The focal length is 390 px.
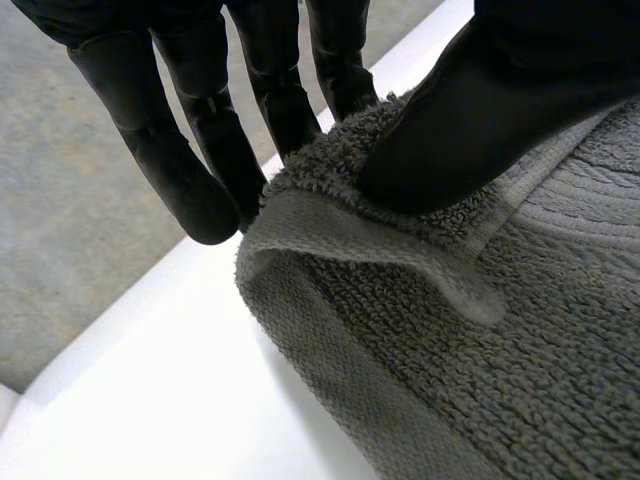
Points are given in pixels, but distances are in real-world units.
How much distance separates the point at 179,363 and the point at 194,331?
2.7cm

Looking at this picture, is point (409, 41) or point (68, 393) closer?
point (68, 393)

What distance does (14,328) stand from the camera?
474 millimetres

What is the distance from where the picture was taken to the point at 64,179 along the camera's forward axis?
1.513ft

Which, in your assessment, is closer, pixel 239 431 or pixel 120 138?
pixel 239 431

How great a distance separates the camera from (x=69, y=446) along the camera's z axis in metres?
0.27

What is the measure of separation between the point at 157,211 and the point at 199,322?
280 mm

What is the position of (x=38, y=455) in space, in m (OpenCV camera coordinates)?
(-0.209, 0.157, 0.288)

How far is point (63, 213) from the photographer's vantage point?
0.47m

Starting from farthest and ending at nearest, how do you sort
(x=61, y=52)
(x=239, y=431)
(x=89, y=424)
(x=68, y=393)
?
(x=61, y=52) → (x=68, y=393) → (x=89, y=424) → (x=239, y=431)

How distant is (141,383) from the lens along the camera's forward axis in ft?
0.87

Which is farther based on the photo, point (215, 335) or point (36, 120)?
point (36, 120)

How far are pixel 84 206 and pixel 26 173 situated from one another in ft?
0.22

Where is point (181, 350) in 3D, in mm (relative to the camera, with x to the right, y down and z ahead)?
(-93, 72, 262)

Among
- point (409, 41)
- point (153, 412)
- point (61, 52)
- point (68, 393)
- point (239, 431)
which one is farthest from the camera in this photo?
point (409, 41)

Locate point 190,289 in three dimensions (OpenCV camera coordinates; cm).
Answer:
(-11.5, 4.1, 34.5)

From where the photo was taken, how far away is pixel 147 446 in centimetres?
20.2

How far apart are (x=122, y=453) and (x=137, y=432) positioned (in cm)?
1.2

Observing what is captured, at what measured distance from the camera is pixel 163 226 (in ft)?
1.69

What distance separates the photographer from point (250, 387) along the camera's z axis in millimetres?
182

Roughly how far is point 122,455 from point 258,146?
0.41m

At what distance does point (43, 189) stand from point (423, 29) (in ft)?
1.74

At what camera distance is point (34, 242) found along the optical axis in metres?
0.46
